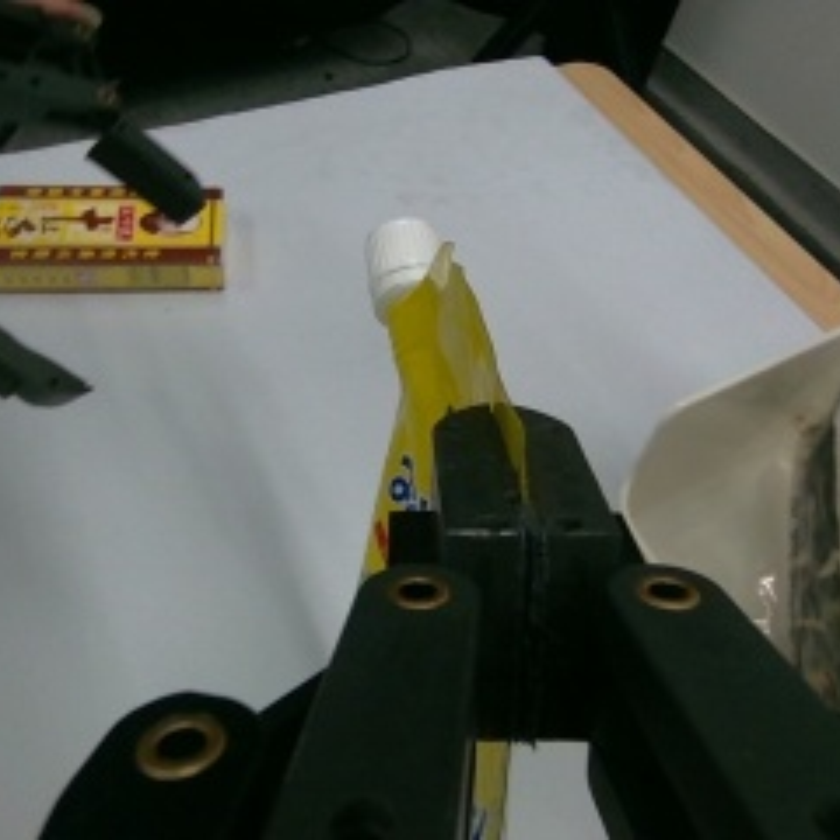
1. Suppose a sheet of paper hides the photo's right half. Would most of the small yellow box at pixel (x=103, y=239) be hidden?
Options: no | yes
no
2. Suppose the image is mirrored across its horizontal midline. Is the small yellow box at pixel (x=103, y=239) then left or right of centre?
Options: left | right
left
